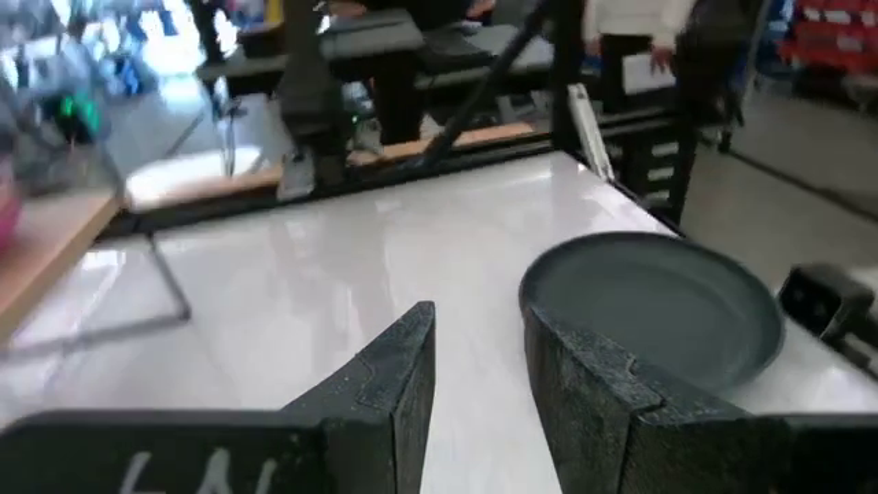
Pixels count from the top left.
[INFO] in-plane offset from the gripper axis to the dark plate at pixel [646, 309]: right by 16.8 cm, down by 12.5 cm
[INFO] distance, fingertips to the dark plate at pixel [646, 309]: 32.7 cm
